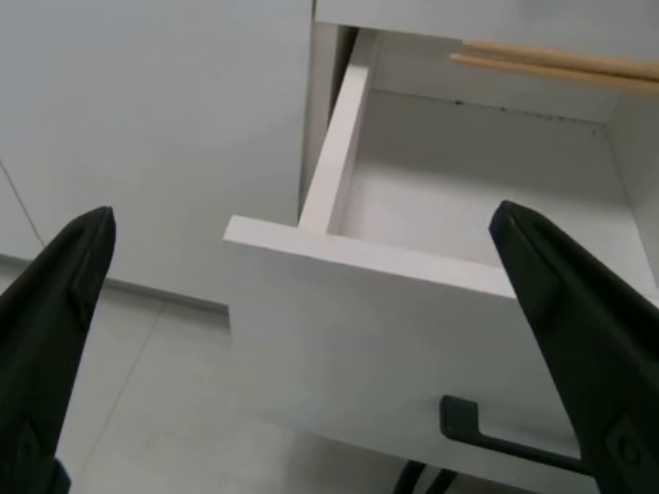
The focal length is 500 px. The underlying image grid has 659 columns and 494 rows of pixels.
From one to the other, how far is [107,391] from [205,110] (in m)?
0.48

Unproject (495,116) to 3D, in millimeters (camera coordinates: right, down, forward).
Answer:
(195, -156, 617)

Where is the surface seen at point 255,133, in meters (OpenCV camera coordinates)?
(-0.072, -0.110, 0.475)

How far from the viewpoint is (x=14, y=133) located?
523 millimetres

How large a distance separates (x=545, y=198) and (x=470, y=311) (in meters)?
0.34

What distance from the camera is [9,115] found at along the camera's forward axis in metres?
0.50

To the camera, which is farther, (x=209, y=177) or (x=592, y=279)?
(x=209, y=177)

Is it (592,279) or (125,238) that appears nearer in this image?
(592,279)

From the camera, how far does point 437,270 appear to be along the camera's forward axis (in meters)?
0.24

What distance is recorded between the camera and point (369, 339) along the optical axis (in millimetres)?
278

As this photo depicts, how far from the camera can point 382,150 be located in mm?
565

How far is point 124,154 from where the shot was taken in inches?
20.57

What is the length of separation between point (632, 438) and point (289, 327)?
0.689 ft

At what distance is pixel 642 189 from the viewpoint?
0.52 m

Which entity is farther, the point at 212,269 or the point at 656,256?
the point at 212,269

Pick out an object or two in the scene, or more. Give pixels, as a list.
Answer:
- chopsticks (610, 70)

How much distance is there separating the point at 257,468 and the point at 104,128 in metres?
0.49

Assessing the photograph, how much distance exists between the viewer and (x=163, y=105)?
46.6cm
